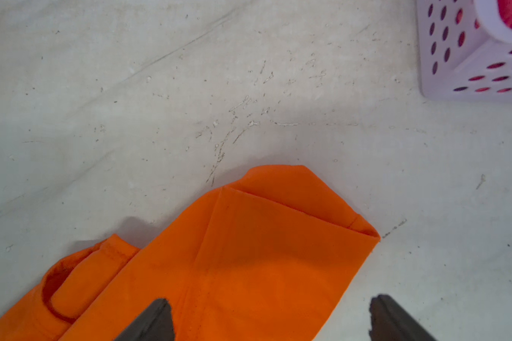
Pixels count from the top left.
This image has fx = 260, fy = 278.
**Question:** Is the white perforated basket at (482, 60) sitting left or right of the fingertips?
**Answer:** Right.

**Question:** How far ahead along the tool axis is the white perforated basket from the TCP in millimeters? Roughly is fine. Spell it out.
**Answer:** Ninety-one millimetres.

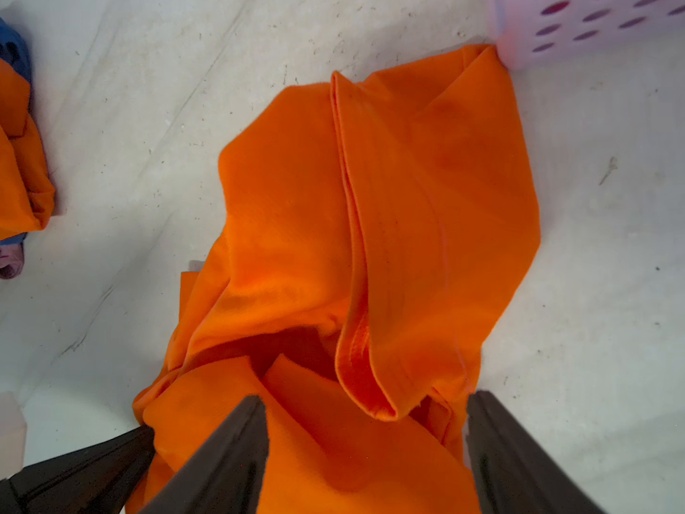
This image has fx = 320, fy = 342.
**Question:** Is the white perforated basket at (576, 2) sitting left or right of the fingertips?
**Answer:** Right.

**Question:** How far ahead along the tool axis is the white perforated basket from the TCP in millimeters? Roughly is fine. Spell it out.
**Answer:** Fifty-eight millimetres.

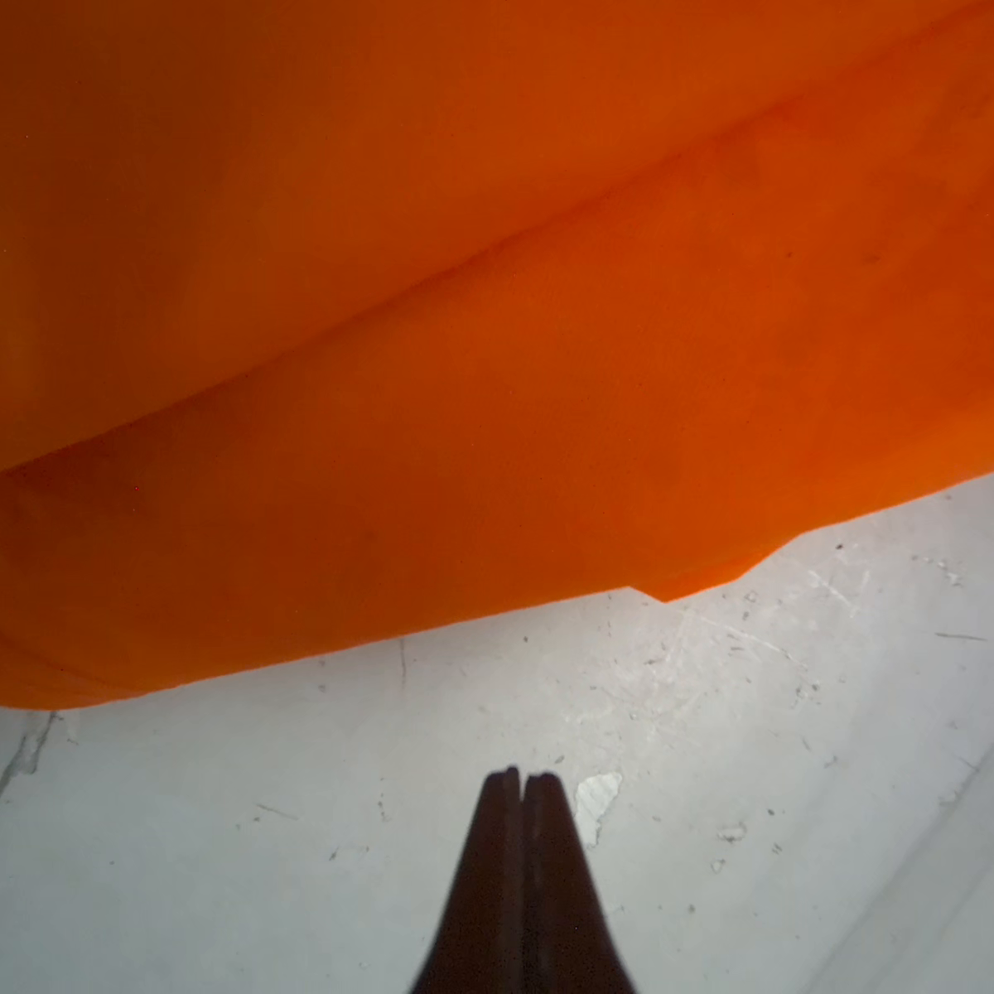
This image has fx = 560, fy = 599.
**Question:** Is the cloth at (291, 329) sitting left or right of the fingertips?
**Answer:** Left.

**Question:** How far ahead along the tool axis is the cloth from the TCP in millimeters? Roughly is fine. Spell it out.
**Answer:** Fifty-one millimetres.

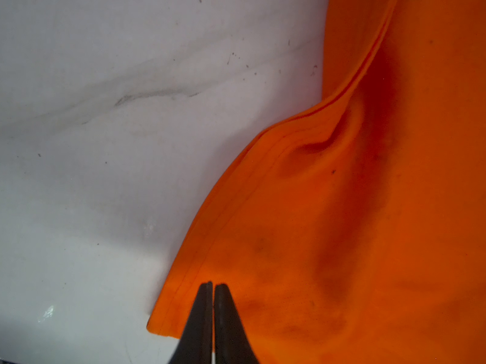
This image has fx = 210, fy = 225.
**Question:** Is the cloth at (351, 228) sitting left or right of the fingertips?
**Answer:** Right.

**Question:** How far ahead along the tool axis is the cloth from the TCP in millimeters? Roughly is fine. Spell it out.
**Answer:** Twenty-one millimetres.

